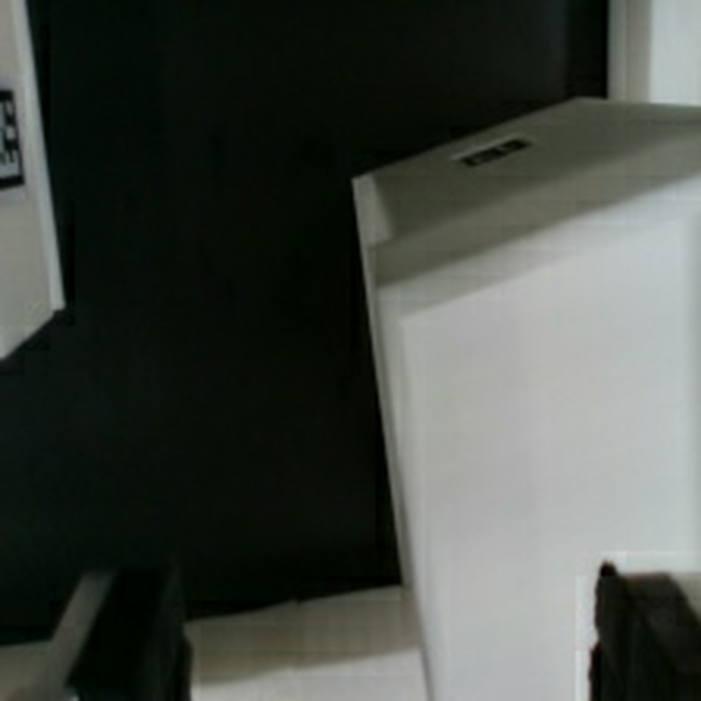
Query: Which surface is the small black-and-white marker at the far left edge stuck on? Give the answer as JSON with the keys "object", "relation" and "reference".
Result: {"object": "black-and-white marker", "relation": "on", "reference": "pale panel at the left edge"}
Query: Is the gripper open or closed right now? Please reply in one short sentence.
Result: The gripper is open, with its two fingers wide apart.
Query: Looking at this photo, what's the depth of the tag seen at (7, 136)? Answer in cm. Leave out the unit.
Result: 18.4
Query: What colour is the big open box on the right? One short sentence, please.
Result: The big box on the right is white.
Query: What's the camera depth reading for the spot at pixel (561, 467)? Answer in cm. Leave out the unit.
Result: 12.9
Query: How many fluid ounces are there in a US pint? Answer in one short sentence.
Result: There are 16 US fluid ounces in a US pint.
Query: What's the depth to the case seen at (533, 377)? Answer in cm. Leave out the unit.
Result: 12.5
